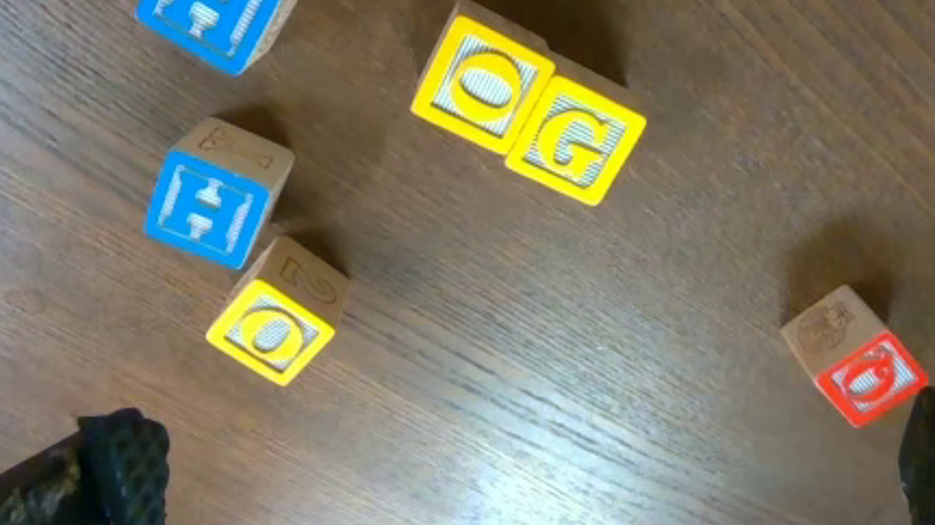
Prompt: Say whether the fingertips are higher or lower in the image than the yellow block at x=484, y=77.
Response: In the image, the fingertips appear lower than the yellow block at x=484, y=77.

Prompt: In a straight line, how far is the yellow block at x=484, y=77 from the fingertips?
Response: 0.116 metres away.

